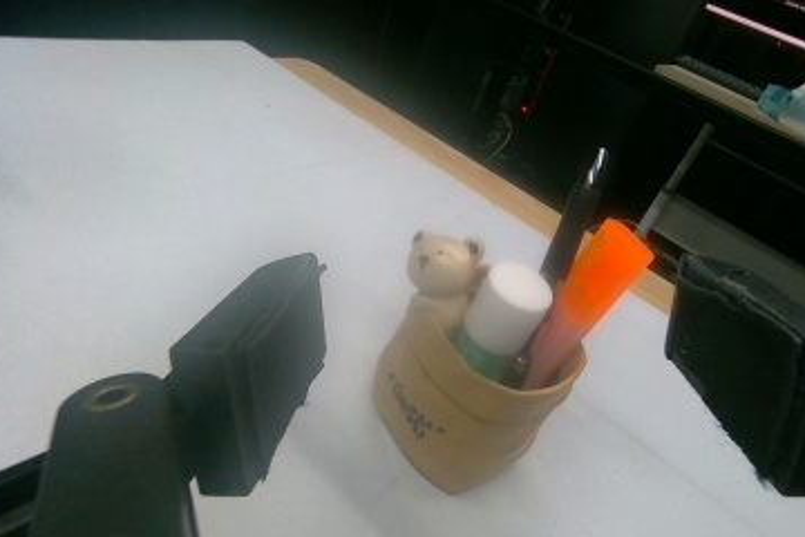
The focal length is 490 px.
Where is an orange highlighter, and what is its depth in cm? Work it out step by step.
Pixel: (613, 258)
Edge pixels: (529, 357), (633, 234)
Size in pixels = sqrt((633 - 529)^2 + (357 - 234)^2) = 161 px
Real size ≈ 6.7 cm
Depth = focal length * real size / size in pixels = 490 * 6.7 / 161 = 20.4 cm
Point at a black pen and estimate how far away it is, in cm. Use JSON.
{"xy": [584, 191], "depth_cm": 18.9}
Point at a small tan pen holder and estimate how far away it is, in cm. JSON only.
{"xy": [463, 421], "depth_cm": 19.1}
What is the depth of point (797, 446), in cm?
7.0
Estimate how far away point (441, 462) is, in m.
0.208
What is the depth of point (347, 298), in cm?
30.1
